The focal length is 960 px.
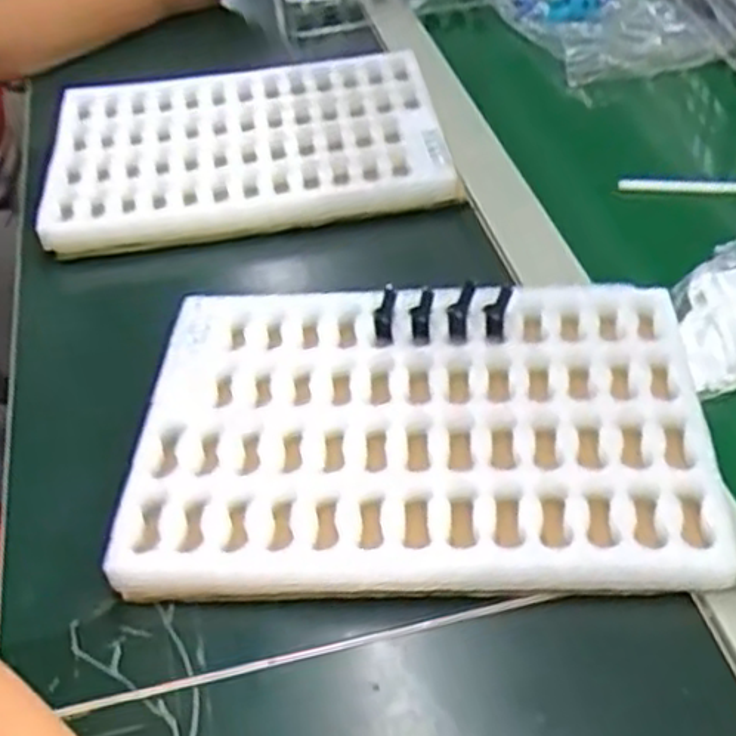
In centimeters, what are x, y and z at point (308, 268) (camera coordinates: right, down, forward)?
(-4.0, -6.6, 64.2)

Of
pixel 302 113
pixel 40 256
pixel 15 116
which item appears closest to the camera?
pixel 40 256

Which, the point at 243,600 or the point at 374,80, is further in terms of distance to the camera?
the point at 374,80

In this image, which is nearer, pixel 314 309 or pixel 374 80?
pixel 314 309

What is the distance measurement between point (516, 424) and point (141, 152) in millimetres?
357

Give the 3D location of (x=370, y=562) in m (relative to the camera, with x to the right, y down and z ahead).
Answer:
(0.001, 0.085, 0.416)

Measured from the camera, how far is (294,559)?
0.417m

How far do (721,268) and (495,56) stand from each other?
1.247ft

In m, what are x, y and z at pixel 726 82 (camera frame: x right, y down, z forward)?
(0.294, -0.234, 0.791)

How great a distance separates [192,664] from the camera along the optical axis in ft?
1.324

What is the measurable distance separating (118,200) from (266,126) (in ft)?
0.406

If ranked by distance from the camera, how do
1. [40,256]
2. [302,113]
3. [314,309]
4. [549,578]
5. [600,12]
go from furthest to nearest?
[600,12] > [302,113] > [40,256] > [314,309] > [549,578]

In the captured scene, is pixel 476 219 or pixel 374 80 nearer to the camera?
pixel 476 219

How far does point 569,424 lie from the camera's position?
1.519 ft

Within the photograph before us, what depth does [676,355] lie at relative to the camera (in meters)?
0.490

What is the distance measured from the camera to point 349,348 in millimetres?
512

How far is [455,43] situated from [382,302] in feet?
1.466

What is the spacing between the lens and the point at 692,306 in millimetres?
544

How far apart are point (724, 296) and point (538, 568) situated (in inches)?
8.37

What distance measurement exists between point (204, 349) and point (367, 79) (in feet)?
1.000

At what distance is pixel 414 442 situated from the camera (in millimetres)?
489

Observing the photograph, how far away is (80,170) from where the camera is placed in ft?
2.211

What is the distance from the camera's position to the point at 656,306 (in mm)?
521
